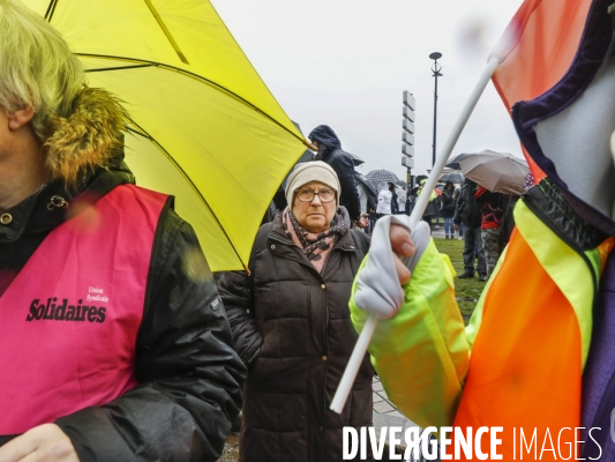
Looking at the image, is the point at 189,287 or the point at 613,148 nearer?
the point at 613,148

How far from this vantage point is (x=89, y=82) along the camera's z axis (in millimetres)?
1860

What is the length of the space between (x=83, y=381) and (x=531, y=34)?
1.53 metres

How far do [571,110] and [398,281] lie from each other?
2.16 feet

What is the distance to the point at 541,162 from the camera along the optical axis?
1315 millimetres

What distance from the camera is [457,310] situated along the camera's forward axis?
135cm

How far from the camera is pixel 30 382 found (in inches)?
48.8

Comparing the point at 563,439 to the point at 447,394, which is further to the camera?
the point at 447,394

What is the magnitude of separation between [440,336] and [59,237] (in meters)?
1.01

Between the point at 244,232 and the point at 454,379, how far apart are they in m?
1.08

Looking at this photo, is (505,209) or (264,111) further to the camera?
(505,209)

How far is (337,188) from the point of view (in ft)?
10.3

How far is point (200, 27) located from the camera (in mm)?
1707

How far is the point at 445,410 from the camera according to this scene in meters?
1.41

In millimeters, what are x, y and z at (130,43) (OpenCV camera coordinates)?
(-596, -633, 1771)

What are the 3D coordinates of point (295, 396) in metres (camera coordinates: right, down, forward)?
(-0.06, 0.85, 2.71)

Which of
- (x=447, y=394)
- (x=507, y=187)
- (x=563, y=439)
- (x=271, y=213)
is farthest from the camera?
(x=507, y=187)

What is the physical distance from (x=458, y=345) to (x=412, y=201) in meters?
16.7

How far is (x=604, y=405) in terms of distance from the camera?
113cm

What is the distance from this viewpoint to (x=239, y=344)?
8.96 feet

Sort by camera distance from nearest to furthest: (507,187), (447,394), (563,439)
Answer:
(563,439)
(447,394)
(507,187)

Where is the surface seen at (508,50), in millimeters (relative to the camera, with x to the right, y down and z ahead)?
(469, -422, 1246)

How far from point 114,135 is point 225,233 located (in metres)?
0.70
